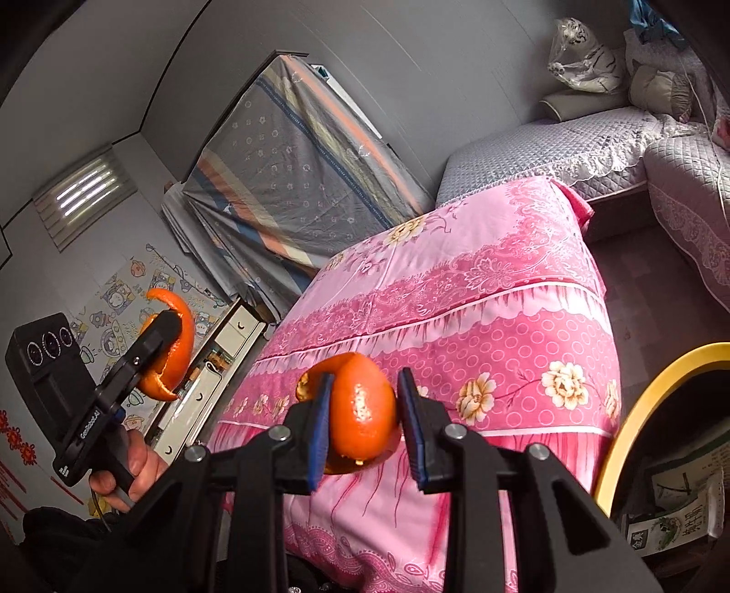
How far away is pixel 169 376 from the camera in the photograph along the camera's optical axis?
0.142 m

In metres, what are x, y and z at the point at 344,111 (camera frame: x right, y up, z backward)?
(-0.116, 1.123, -1.295)

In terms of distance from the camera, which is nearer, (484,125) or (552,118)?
(552,118)

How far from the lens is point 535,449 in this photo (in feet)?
0.219

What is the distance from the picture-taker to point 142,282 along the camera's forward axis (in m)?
2.014

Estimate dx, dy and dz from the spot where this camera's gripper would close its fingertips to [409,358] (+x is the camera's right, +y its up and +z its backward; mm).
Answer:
(57, -27, -237)

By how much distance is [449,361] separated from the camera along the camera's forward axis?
0.311 meters

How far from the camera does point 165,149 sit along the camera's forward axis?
2.210 meters

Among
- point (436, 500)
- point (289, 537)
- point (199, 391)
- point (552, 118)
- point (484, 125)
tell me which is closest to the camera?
point (436, 500)

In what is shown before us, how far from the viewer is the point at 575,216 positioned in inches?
18.03

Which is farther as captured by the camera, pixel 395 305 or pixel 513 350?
pixel 395 305

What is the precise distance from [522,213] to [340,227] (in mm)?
1471

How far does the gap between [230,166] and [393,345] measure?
75.95 inches

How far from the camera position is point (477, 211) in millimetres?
528

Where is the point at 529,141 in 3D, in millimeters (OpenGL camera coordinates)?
(838, 865, -1055)

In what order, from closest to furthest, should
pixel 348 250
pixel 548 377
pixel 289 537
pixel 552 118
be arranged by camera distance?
pixel 548 377 < pixel 289 537 < pixel 348 250 < pixel 552 118

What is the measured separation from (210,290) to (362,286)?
2548 mm

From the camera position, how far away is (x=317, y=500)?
0.255 m

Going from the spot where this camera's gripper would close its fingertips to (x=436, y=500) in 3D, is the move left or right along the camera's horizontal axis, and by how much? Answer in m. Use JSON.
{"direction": "right", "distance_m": 0.060}

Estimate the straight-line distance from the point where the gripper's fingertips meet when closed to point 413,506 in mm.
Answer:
159

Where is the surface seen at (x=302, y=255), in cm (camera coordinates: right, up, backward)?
(-46.8, 41.2, -202.3)

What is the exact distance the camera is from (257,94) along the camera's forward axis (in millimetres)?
1223

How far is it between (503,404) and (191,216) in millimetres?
2831

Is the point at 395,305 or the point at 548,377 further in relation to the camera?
the point at 395,305

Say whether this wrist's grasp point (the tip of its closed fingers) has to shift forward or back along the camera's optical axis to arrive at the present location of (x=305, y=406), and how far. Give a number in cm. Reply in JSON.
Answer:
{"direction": "back", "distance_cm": 3.3}

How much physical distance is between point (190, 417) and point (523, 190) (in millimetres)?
2669

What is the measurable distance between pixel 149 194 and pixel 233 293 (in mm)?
1573
